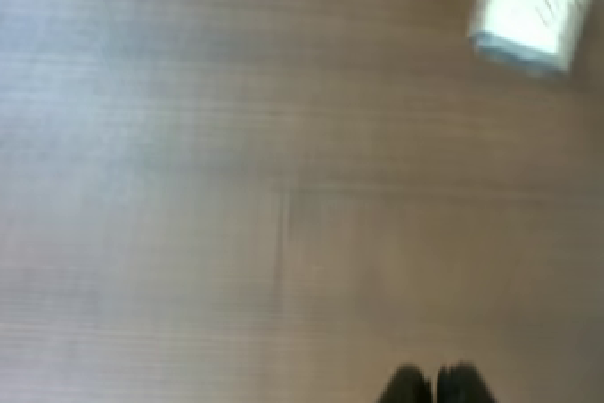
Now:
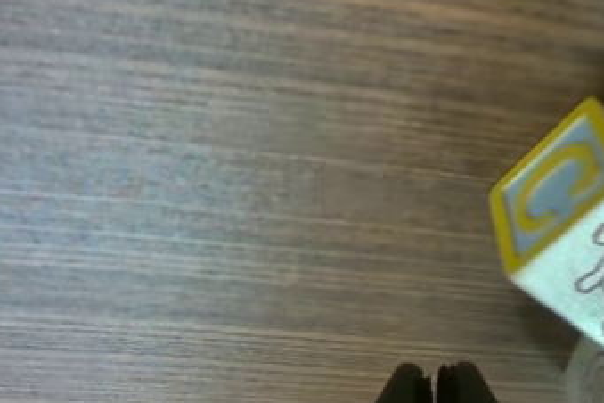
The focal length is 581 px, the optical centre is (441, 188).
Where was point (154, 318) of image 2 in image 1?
out of view
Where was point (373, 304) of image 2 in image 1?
out of view
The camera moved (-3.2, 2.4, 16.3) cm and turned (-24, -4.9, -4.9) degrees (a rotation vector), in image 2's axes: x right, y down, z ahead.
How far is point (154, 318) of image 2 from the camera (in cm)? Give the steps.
Match in image 1: out of view, so can't triangulate
Estimated depth ≈ 14.1 cm
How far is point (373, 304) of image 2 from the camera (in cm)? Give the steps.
Match in image 1: out of view, so can't triangulate
Estimated depth ≈ 14.1 cm
